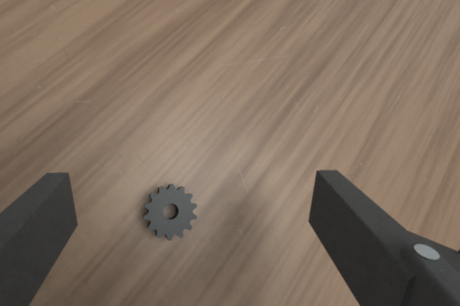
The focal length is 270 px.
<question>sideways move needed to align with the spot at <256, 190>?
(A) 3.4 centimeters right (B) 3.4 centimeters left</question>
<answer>(A) 3.4 centimeters right</answer>
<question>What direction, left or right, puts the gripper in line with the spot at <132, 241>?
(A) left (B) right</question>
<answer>(A) left</answer>
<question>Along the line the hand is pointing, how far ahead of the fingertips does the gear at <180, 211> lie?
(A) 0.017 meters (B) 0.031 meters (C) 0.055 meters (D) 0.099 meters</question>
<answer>(A) 0.017 meters</answer>
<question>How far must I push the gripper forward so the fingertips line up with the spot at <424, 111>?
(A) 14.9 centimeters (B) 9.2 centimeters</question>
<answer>(B) 9.2 centimeters</answer>
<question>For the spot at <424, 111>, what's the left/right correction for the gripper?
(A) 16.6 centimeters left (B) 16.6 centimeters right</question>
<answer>(B) 16.6 centimeters right</answer>
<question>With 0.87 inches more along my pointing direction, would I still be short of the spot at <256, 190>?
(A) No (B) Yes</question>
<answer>(B) Yes</answer>
